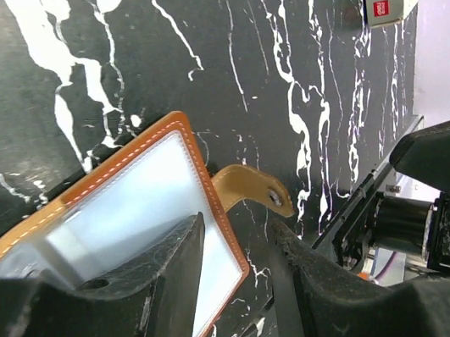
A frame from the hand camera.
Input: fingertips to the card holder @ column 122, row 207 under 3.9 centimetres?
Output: nope
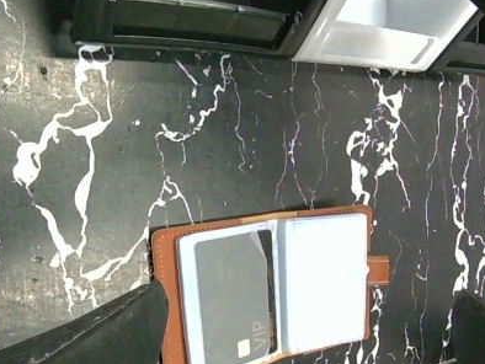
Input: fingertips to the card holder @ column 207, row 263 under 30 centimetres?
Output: yep
